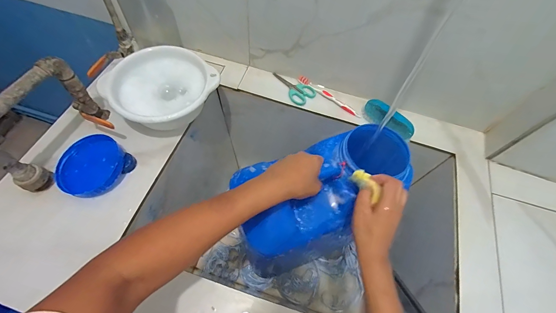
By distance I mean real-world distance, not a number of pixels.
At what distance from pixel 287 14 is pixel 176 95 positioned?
28.6 cm

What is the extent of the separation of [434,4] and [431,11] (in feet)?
0.038

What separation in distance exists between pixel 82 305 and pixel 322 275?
712mm

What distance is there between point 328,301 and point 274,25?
0.776 metres

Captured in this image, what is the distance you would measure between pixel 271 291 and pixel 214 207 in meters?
0.587

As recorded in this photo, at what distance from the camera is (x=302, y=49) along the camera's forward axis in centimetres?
59.8

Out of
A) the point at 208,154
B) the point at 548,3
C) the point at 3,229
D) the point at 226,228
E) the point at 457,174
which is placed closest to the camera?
the point at 226,228

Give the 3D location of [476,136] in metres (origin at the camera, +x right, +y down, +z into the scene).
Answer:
(0.460, -0.046, 0.618)

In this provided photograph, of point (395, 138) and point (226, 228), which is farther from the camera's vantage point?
point (395, 138)

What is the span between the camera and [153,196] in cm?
53.8

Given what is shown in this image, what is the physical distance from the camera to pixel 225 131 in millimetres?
787

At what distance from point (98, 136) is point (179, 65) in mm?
218

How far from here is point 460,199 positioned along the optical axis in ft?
1.777

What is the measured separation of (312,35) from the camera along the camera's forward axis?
56.4cm

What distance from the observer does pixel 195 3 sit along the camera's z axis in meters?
0.592

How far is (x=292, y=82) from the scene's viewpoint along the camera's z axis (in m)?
0.674

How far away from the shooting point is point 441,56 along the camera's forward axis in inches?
20.42

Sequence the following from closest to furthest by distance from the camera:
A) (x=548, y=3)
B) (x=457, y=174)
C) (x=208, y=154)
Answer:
1. (x=548, y=3)
2. (x=457, y=174)
3. (x=208, y=154)

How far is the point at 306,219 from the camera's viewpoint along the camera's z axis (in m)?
0.459

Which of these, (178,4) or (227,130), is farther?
(227,130)

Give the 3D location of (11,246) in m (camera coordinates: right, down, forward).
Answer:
(-0.474, 0.160, 0.475)

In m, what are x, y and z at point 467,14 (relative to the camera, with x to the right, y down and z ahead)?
(0.322, -0.241, 0.455)

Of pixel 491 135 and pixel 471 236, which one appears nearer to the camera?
pixel 471 236
